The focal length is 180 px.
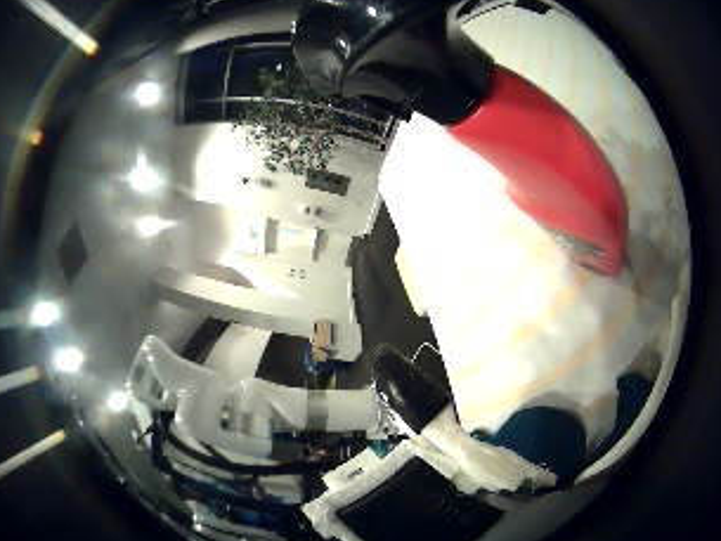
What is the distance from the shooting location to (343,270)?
4.432 meters

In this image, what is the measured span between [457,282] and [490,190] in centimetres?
17.7

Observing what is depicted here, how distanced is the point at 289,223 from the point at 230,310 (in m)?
2.077

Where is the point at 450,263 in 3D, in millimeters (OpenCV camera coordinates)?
(179, -13, 333)

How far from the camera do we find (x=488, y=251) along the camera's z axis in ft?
0.812

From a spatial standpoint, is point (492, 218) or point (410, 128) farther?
point (410, 128)

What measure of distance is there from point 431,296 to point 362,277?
9.776 feet

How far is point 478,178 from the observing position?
0.903ft

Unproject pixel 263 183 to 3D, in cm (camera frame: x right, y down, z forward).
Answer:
(-170.4, -151.6, 269.0)

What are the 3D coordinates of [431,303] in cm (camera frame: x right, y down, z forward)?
(15.3, 7.2, 36.9)

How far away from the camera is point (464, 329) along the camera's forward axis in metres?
0.267

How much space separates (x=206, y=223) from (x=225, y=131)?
203.2 centimetres

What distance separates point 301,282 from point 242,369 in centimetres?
262.9

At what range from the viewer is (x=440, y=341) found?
1.034 ft

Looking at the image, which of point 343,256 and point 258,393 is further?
point 343,256

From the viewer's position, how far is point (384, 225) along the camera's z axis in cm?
278.1

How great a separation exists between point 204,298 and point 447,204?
3.957m

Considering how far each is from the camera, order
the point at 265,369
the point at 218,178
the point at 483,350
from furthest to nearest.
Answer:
the point at 265,369
the point at 218,178
the point at 483,350

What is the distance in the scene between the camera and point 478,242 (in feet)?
0.882

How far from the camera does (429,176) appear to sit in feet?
1.496

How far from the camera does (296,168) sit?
1.844 metres

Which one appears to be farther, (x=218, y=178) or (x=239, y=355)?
(x=239, y=355)

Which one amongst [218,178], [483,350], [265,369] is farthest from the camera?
[265,369]
